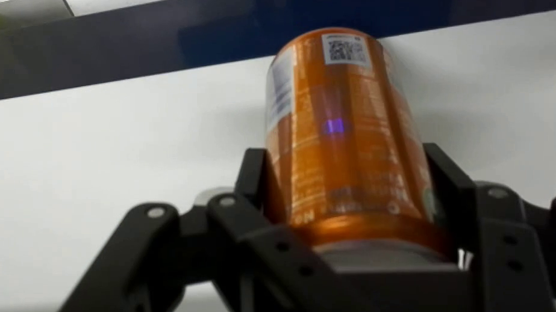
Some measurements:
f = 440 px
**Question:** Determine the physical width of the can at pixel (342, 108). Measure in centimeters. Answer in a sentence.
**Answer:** Measured across, the can at pixel (342, 108) comes to 5.2 cm.

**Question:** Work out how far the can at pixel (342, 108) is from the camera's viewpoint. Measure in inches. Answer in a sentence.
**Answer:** The depth of the can at pixel (342, 108) is 5.7 in.

